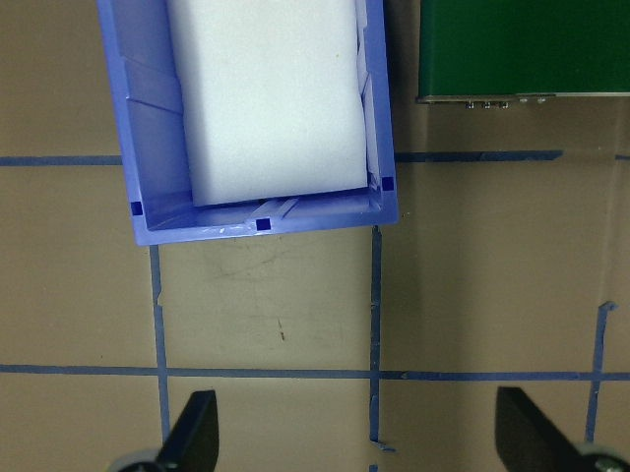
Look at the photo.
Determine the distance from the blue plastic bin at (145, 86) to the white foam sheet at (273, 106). The distance of the blue plastic bin at (145, 86) from the white foam sheet at (273, 106) is about 11.6 cm.
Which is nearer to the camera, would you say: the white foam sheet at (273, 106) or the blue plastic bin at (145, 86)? Of the white foam sheet at (273, 106) and the blue plastic bin at (145, 86), the one in front from the camera's view is the blue plastic bin.
